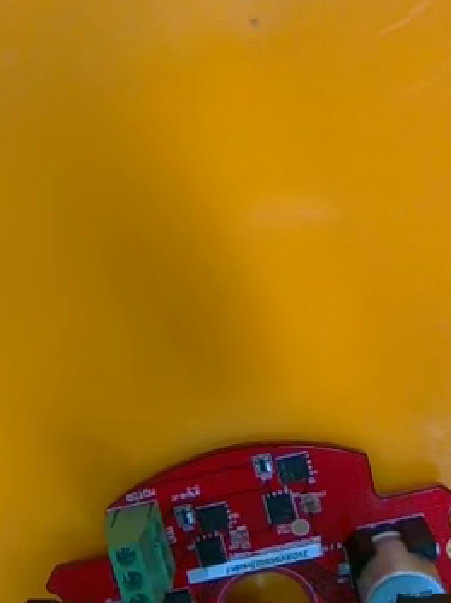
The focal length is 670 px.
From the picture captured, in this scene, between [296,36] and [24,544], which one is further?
[24,544]

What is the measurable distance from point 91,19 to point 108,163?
23 millimetres

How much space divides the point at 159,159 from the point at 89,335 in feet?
0.12

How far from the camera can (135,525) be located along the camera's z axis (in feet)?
0.42

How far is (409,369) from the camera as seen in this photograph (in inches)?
5.09

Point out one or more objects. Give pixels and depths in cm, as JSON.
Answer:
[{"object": "circuit board", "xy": [269, 544], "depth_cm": 13.5}]

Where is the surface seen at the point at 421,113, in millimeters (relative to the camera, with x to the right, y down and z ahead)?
(33, -32, 113)

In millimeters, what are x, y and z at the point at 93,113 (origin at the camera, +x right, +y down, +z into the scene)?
(-22, -31, 112)

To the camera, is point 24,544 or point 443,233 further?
point 24,544

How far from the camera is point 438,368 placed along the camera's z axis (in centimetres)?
12.9

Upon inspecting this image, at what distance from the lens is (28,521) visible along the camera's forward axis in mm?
140

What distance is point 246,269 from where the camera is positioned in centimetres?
12.2

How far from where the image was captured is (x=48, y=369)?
0.420 feet

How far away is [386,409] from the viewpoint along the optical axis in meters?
0.13

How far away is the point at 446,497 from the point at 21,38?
116 millimetres

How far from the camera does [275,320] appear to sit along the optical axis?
12.5 centimetres

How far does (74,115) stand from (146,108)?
0.01m
